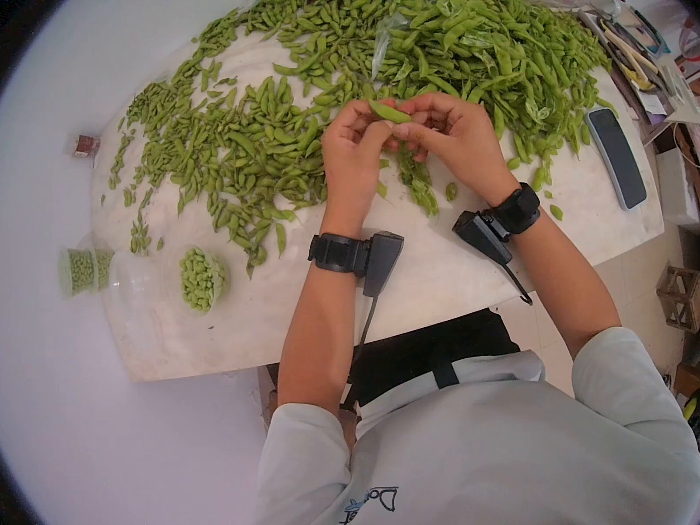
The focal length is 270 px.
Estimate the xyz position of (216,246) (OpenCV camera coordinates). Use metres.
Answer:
(-0.200, -0.025, 0.365)

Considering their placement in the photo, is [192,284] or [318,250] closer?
[318,250]

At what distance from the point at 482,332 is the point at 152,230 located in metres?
0.623

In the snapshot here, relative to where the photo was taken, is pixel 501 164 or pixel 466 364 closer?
pixel 501 164

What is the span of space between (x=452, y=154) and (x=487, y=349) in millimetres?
328

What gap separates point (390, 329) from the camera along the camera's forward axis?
315 millimetres

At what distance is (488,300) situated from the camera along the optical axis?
293 millimetres

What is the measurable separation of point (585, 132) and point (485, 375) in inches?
15.50

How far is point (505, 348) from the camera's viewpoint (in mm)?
407

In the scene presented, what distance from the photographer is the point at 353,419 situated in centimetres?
52.9

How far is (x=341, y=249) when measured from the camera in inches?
10.53

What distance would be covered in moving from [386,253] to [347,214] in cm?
6.1

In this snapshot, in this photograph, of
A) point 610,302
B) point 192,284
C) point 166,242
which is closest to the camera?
point 610,302

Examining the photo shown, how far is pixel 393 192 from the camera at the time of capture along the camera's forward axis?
0.306 meters

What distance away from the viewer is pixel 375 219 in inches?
12.34

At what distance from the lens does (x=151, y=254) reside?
0.405 m

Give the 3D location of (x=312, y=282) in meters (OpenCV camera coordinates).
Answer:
(-0.039, 0.021, 0.278)

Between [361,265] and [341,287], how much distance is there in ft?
0.100

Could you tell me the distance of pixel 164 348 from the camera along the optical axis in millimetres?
416

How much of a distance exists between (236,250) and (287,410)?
222mm

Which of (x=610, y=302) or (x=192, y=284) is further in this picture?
(x=192, y=284)

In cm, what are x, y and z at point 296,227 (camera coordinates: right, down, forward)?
(-6.9, -4.4, 33.7)

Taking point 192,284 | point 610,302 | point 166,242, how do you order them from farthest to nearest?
point 166,242
point 192,284
point 610,302
